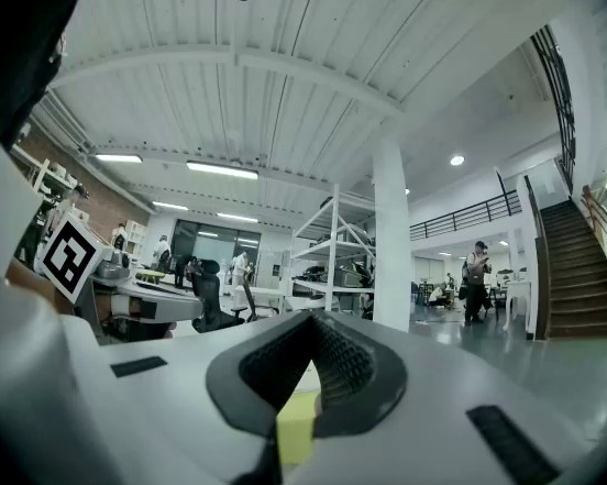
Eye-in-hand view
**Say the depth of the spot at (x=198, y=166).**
2.3 m

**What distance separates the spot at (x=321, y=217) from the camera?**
2.1 m

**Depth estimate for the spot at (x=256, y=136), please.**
2.1 m

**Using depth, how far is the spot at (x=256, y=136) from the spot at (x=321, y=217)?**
1.5 m

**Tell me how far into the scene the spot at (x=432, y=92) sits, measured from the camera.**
0.9 m

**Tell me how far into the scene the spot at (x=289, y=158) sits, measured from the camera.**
2.5 m

